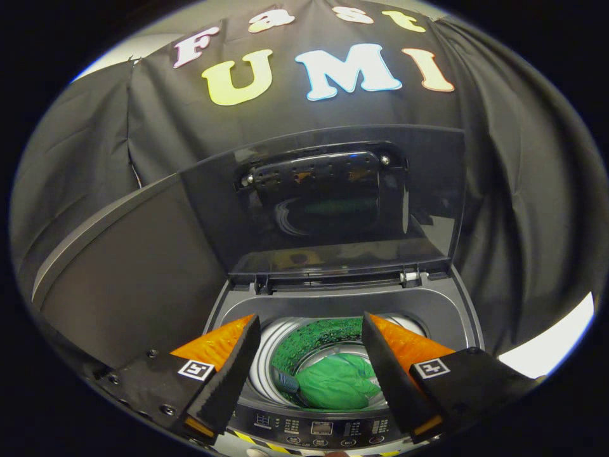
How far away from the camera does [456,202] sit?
0.672 feet

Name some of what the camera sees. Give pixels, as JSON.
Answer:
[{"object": "control panel", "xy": [321, 431]}, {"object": "green cloth", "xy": [337, 384]}]

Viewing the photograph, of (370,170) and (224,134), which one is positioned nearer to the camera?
(370,170)

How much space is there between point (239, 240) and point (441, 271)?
1.024 feet

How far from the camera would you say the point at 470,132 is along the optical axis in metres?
0.565

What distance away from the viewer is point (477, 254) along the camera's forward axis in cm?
72.5

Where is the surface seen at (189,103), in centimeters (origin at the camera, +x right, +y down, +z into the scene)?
(-52.4, -65.0, 65.4)

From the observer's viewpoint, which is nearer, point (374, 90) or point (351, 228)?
point (351, 228)

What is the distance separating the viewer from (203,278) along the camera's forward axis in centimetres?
29.6

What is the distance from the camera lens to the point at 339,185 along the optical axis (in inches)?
8.79

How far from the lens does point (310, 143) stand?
0.662 feet

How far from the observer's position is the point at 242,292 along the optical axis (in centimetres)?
33.2

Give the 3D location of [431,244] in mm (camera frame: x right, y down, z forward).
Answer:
(172, 24, 246)

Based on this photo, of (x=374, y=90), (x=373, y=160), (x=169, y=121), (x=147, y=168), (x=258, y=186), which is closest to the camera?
(x=373, y=160)

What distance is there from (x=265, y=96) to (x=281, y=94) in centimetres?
6.5

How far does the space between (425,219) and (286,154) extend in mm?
188

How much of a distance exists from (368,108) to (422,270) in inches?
26.36

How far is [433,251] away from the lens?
0.250m
